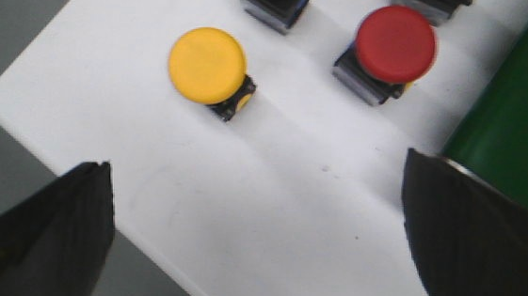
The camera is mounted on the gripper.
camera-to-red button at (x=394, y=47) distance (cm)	21.9
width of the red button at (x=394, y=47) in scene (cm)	3.7
